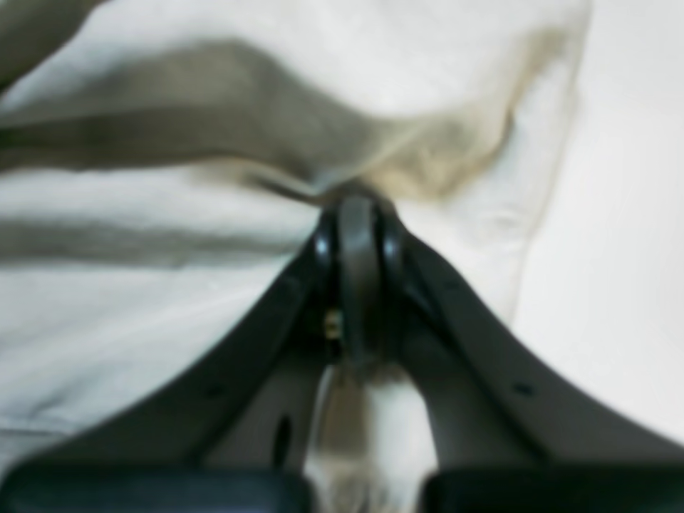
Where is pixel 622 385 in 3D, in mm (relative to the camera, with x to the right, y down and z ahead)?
(77, 35, 101)

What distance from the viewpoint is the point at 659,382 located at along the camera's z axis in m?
0.100

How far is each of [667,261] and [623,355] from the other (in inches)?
1.13

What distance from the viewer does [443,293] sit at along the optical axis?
3.07 inches

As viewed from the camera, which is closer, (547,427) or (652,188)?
(547,427)

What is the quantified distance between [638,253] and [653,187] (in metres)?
0.019

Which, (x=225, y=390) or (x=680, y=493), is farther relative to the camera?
(x=225, y=390)

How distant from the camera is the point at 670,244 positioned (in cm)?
10.0

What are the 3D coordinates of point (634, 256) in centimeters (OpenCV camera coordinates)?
(8.1, 0.0, 10.1)

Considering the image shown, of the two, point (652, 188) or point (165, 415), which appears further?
point (652, 188)

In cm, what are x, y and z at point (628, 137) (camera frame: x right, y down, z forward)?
(8.0, -3.3, 10.2)

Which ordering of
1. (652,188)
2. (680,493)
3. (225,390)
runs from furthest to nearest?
(652,188) → (225,390) → (680,493)

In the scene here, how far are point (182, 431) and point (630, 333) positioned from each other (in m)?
0.111

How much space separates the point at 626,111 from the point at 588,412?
3.65 inches

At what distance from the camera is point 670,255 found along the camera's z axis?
100 millimetres

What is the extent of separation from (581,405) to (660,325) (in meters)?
0.072

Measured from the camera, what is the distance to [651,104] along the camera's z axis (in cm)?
10.2

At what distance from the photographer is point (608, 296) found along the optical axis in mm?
102

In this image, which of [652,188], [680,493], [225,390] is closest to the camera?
[680,493]

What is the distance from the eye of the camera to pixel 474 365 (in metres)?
0.061

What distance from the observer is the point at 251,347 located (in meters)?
0.067

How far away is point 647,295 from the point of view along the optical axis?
10.1cm

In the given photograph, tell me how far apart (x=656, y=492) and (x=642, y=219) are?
0.091 meters
